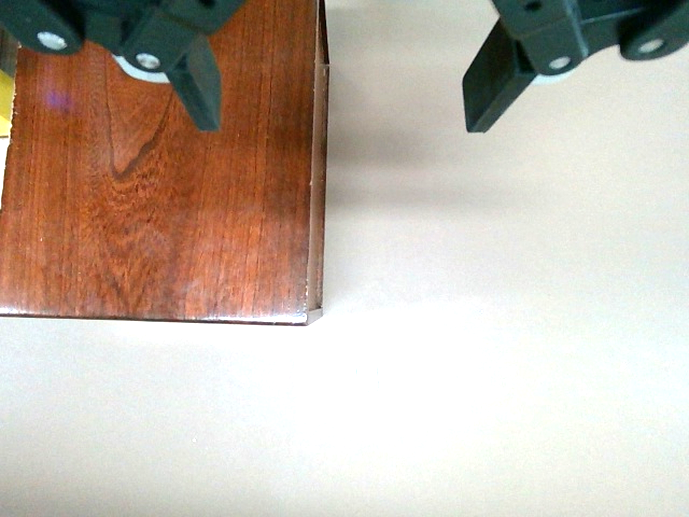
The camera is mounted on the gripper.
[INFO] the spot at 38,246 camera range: 0.34m
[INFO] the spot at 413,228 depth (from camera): 0.54m
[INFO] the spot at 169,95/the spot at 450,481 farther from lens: The spot at 450,481
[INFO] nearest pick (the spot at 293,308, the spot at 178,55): The spot at 178,55
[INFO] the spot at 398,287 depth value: 0.54m
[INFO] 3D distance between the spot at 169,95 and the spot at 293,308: 0.21m
